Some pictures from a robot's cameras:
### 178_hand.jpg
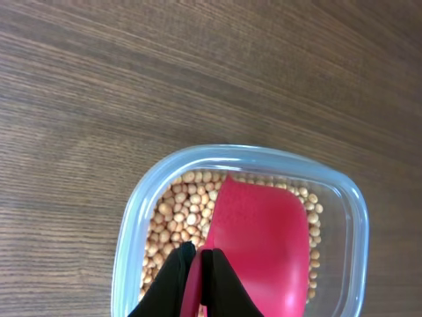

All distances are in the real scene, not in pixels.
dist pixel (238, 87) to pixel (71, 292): 0.191 m
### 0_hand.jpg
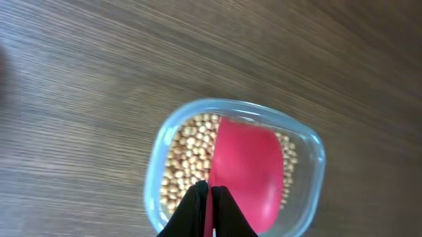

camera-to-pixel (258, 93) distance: 0.261 m
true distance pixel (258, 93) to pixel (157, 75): 0.122 m
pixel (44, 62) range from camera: 0.182 m
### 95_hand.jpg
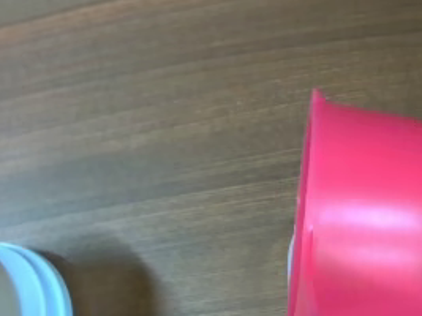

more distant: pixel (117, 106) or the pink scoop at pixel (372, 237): pixel (117, 106)
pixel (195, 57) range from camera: 0.500 m
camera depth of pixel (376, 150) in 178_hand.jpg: 0.323 m
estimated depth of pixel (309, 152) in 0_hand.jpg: 0.213 m
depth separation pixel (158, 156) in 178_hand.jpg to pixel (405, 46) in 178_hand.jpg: 0.149 m
